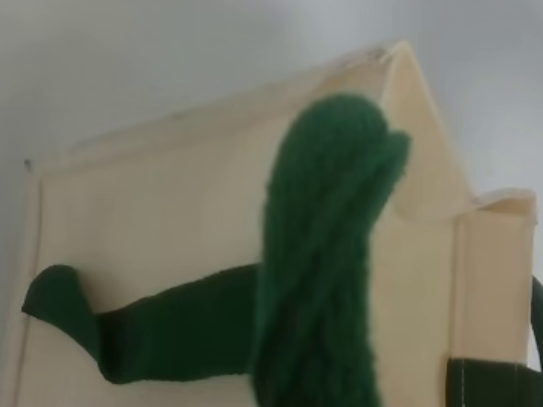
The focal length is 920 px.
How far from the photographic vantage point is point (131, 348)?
1.343ft

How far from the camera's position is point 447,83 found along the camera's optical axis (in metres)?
0.539

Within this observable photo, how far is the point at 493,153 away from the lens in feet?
1.746

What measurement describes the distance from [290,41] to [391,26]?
61mm

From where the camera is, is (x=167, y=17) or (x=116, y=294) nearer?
(x=116, y=294)

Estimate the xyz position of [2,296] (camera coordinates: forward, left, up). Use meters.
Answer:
(0.471, 0.136, -0.047)

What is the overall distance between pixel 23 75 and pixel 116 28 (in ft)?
0.185

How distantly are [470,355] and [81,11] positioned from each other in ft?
0.910

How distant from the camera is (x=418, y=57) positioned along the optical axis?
0.540 metres

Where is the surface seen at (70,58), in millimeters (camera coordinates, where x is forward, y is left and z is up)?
(509, 108, 78)

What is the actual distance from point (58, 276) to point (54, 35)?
13.6 cm

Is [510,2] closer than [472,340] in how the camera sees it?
No

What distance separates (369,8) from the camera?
543 millimetres

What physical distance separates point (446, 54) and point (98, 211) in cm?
22.2

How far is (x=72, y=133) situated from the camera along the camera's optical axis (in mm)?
498

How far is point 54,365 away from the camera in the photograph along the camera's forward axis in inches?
17.90

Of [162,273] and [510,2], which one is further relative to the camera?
[510,2]

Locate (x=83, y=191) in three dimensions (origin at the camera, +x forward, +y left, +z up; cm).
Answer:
(48.2, 9.7, 0.6)

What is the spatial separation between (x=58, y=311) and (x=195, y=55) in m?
0.163

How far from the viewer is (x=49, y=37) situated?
51.0cm

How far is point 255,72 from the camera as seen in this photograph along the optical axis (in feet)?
1.714
